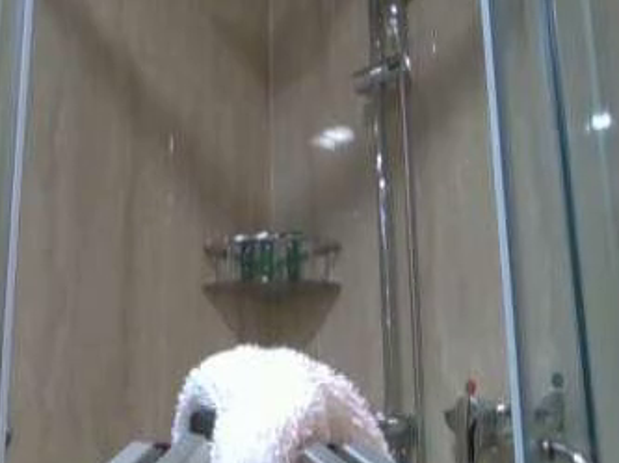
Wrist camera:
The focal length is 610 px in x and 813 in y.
distance from camera to pixel <222, 15>? [meters]

1.58

I'm wondering how far pixel <437, 330> is from pixel <119, 216>. [meters]

0.68

Which sits closer to the camera, pixel <279, 90> or pixel <437, 330>, in this frame?

pixel <437, 330>

